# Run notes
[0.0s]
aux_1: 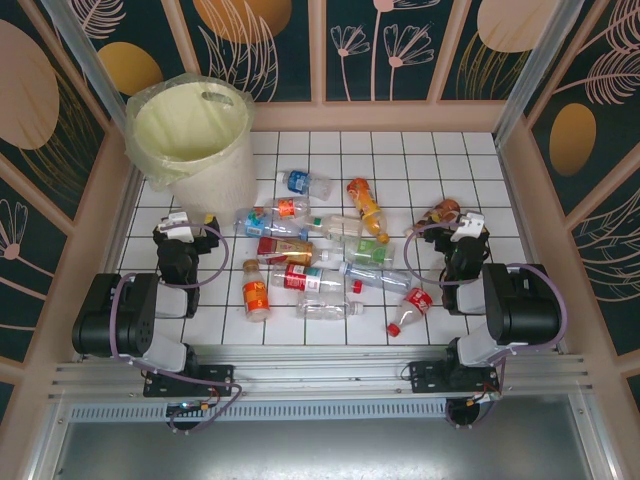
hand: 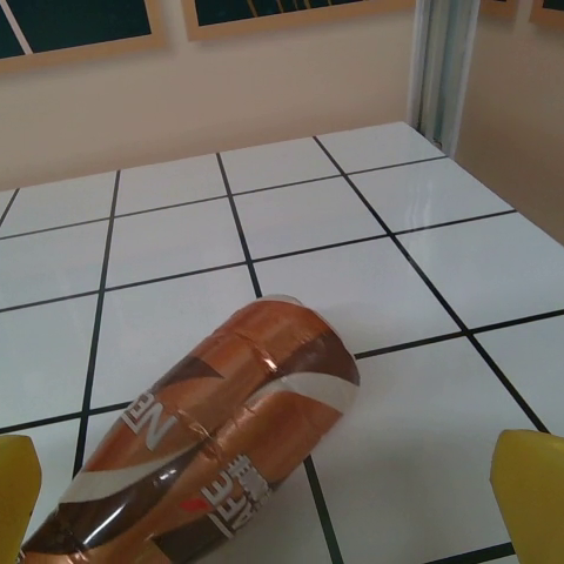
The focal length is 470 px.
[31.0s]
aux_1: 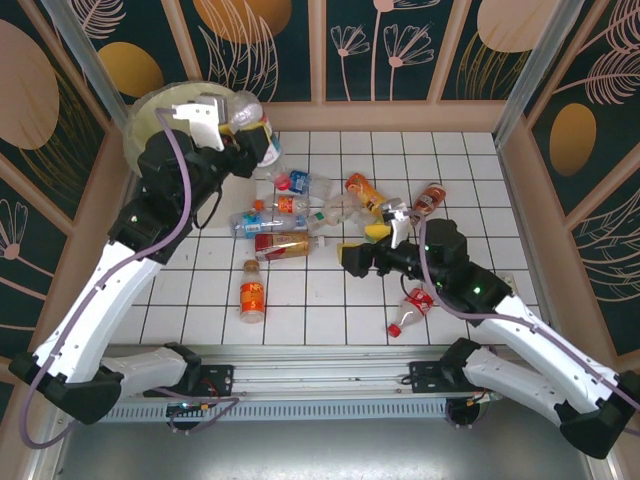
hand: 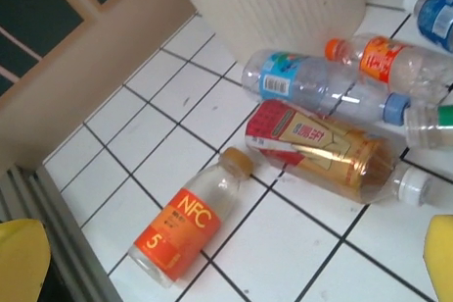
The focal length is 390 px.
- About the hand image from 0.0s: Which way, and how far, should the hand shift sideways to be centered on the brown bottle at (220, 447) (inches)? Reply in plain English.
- 0.5 inches left.
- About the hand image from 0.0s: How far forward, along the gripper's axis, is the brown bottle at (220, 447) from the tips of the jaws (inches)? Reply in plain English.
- 1.6 inches or so.
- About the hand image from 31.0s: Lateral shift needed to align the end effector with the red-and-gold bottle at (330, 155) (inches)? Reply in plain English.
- It's 3.6 inches right.
